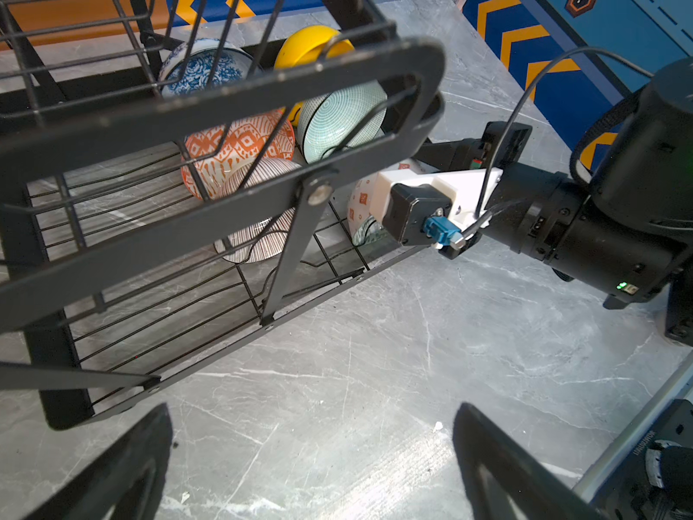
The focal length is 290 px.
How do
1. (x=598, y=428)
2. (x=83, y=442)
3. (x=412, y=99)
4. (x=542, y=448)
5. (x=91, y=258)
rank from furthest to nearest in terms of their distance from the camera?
(x=598, y=428) > (x=542, y=448) > (x=83, y=442) > (x=412, y=99) > (x=91, y=258)

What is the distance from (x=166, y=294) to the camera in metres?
0.278

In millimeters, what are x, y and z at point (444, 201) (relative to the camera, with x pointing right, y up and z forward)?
(63, 36, 201)

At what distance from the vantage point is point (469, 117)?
1.663 feet

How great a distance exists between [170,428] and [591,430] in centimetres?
47.1

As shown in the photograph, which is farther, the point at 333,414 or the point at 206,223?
the point at 333,414

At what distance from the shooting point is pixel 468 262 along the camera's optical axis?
40.8 cm

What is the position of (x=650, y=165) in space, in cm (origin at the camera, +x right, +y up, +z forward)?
(15.1, 4.5, 16.4)

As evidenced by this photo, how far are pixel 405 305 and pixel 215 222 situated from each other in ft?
1.014

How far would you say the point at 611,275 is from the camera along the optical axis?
210 millimetres

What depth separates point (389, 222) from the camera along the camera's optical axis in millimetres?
202

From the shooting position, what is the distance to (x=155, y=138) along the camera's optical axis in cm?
4.5

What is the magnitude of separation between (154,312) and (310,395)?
0.174m

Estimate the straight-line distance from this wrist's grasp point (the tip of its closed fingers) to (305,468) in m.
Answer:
0.225

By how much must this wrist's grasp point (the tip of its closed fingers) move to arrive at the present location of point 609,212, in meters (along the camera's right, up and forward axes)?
(0.166, 0.076, 0.097)

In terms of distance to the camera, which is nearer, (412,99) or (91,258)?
(91,258)

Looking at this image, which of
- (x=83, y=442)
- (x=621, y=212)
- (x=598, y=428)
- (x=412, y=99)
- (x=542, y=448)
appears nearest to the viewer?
(x=412, y=99)

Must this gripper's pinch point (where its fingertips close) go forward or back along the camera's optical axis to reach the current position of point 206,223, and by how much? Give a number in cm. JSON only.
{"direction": "back", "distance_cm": 2.2}

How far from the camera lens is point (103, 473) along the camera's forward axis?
0.194 feet

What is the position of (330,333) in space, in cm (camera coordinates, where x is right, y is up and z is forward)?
(-2.0, -7.5, 32.0)

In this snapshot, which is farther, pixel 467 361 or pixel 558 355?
pixel 558 355

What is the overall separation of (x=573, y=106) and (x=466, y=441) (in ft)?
2.289

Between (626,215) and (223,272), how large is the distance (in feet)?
1.036

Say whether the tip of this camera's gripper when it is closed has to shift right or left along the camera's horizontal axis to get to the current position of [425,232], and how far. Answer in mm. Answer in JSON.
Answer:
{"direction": "right", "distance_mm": 64}

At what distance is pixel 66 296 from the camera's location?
6.3 cm

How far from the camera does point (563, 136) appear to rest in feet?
2.021

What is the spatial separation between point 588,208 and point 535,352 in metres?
0.243
